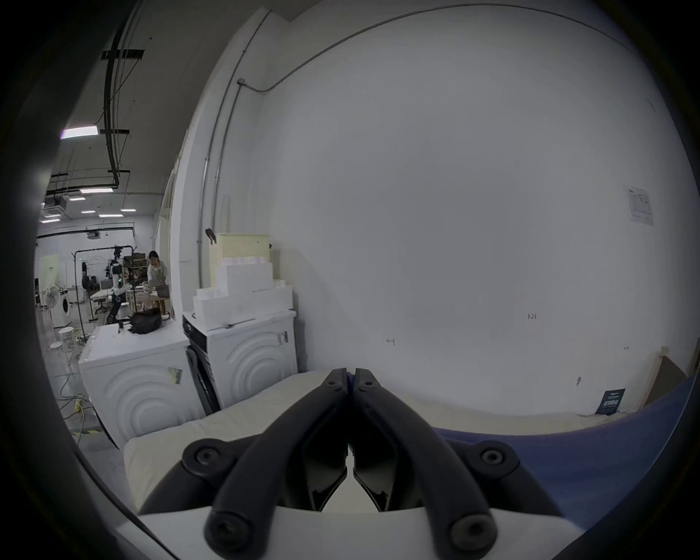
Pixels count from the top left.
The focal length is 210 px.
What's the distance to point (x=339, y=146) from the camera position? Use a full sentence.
The camera sees point (x=339, y=146) at a depth of 1.062 m.
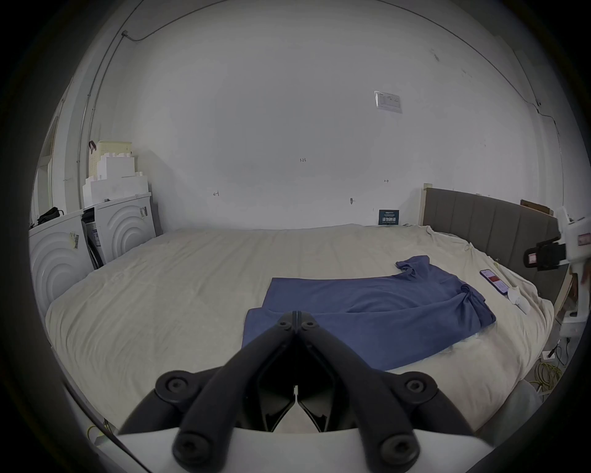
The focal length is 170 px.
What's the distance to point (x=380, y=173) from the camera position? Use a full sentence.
The camera sees point (x=380, y=173) at a depth of 1.115 m.
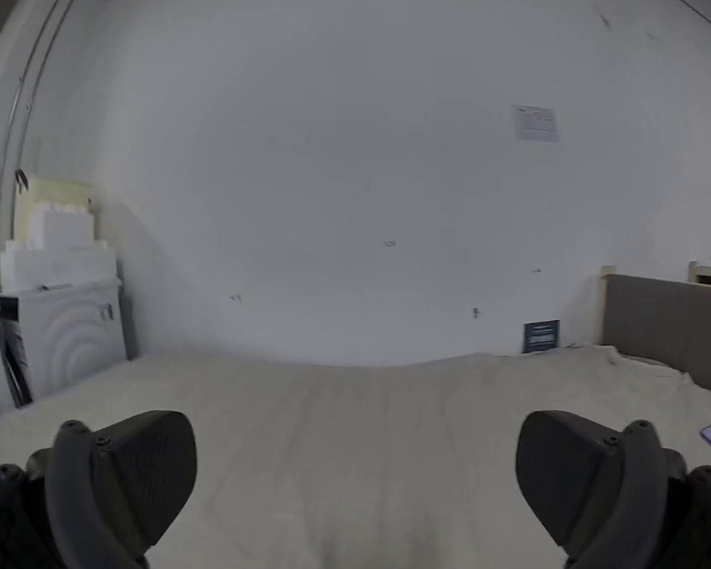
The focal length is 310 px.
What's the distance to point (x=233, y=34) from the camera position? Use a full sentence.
The camera sees point (x=233, y=34) at a depth of 1.076 m.
